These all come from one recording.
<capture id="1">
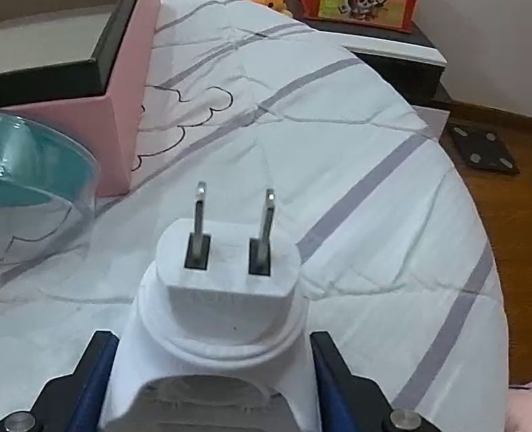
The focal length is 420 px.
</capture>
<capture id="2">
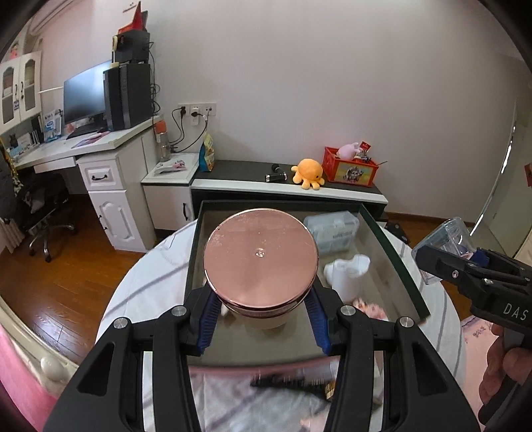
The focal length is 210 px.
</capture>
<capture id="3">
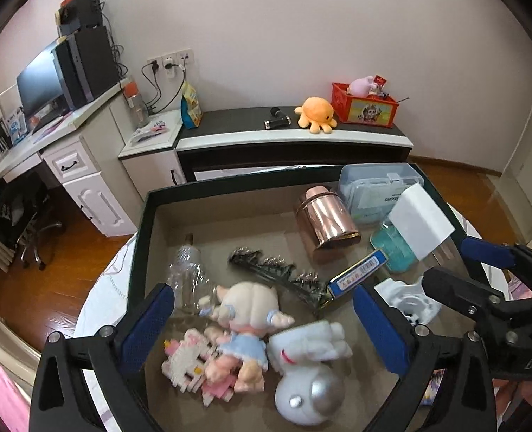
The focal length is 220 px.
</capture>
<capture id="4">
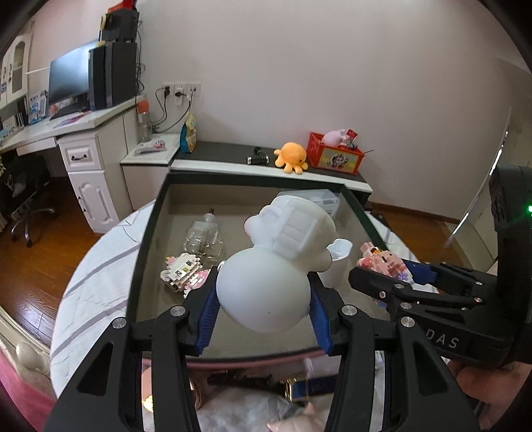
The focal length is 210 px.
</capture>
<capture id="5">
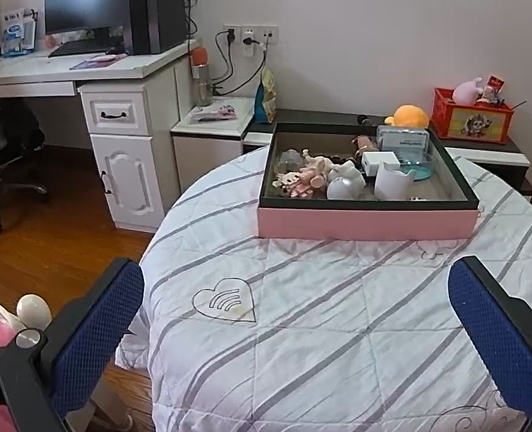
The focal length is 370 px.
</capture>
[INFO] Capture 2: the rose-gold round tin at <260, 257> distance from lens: 8.5 cm
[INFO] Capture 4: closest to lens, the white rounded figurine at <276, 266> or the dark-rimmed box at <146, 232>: the white rounded figurine
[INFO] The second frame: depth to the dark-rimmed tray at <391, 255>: 25.6 cm
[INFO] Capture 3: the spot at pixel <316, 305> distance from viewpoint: 14.7 cm
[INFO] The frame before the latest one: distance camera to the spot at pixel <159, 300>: 18.4 cm
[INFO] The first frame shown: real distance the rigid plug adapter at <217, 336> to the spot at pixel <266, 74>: 18.5 cm
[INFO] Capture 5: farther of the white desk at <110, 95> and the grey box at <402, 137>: the white desk
